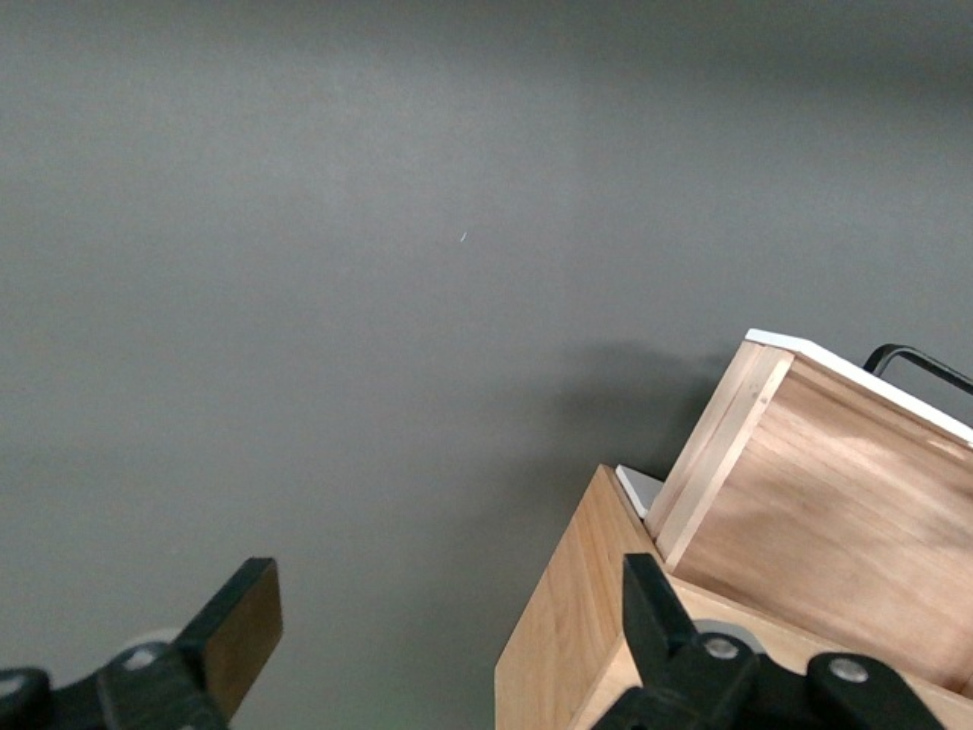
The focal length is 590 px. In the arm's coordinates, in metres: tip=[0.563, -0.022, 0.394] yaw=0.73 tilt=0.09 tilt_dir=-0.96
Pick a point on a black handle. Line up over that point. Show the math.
Black handle: pixel (879, 358)
Where the gripper would land: (484, 361)
Error right in the picture ≈ 0.286 m
Error up in the picture ≈ 0.019 m
Picture right, in the arm's axes = (cos(yaw), sin(yaw)) = (cos(0.73), sin(0.73)) = (0.745, 0.667)
Picture up, in the arm's axes = (-sin(yaw), cos(yaw)) = (-0.667, 0.745)
Move = error right · picture right + error up · picture up = 0.286 · (0.745, 0.667) + 0.019 · (-0.667, 0.745) = (0.200, 0.205) m
Target = tip + move = (0.563, -0.022) + (0.200, 0.205) = (0.763, 0.183) m
Distance to move = √(0.200² + 0.205²) = 0.286 m
Lined up before the move (within 0.02 m)? 0.286 ≥ 0.02, so no
